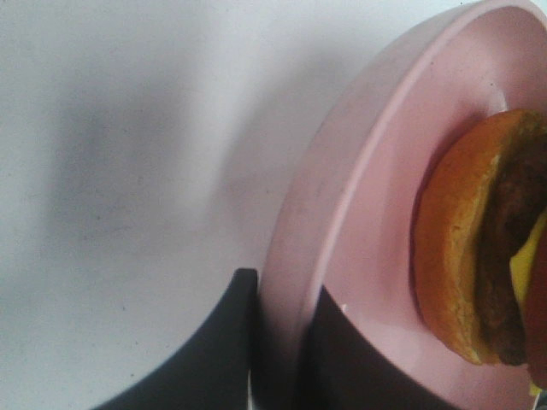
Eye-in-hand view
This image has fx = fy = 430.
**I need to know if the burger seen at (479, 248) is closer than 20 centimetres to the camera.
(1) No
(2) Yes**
2

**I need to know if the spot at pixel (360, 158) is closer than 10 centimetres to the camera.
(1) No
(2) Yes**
2

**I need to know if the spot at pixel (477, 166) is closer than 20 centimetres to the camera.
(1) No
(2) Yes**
2

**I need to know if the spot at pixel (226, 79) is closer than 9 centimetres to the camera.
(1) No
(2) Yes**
1

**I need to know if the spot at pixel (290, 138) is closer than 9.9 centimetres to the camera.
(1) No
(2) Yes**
1

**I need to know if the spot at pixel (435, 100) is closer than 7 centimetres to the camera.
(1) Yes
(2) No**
2

